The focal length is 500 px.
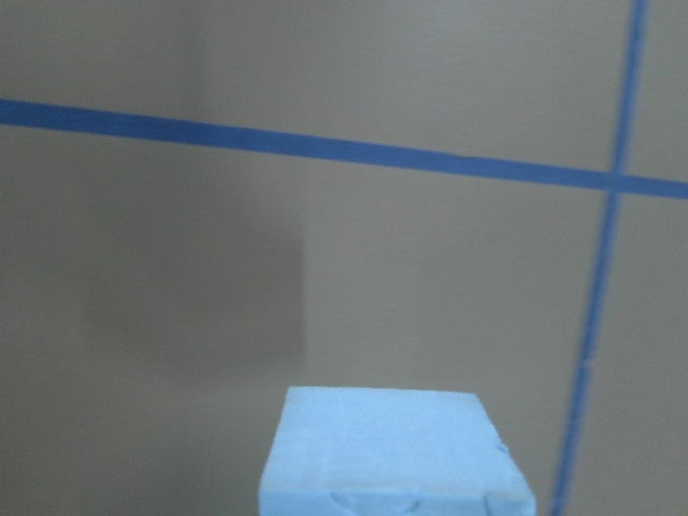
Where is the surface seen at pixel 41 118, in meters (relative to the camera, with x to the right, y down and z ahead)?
(-0.124, -0.058, 0.203)

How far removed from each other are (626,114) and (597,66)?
0.03 metres

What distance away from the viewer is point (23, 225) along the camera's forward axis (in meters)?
0.21

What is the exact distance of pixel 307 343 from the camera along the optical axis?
0.24 metres

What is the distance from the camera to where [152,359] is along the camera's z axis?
8.87 inches

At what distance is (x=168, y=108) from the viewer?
0.705ft

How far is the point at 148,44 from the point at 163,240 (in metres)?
0.08

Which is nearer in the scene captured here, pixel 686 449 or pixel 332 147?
pixel 332 147

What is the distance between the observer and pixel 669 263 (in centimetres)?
29.3

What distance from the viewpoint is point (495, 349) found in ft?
0.88

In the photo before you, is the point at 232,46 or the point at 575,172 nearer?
the point at 232,46

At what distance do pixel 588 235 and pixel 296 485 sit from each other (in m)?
0.23

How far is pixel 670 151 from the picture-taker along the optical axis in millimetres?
283

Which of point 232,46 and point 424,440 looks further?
point 232,46

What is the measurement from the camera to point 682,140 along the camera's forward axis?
28.4cm

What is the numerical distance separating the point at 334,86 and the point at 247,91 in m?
0.04

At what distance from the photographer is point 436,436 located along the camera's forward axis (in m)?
0.14

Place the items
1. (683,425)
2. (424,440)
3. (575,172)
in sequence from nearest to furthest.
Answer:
(424,440)
(575,172)
(683,425)

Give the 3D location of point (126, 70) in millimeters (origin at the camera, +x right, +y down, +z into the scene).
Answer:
(-91, -80, 209)

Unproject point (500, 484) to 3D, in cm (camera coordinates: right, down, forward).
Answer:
(3.9, 5.6, 12.4)

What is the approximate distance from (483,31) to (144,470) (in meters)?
0.27

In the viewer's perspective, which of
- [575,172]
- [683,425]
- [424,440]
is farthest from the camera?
[683,425]

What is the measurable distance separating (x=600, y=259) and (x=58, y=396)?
0.28 metres
